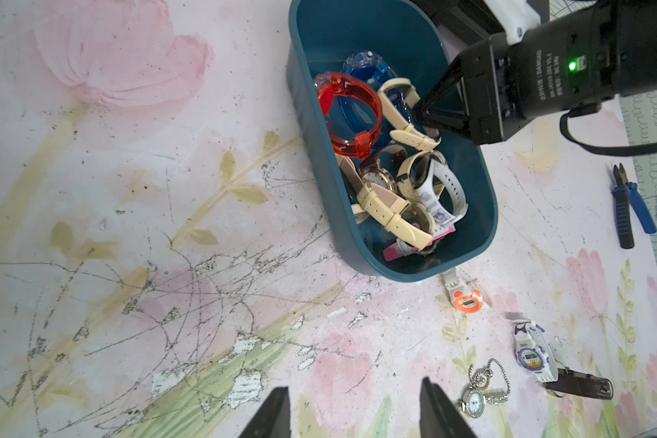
distance, fingertips to the beige-strapped watch near <382, 204> = 16 cm
distance, fingertips to the translucent red watch near <332, 84> = 25 cm
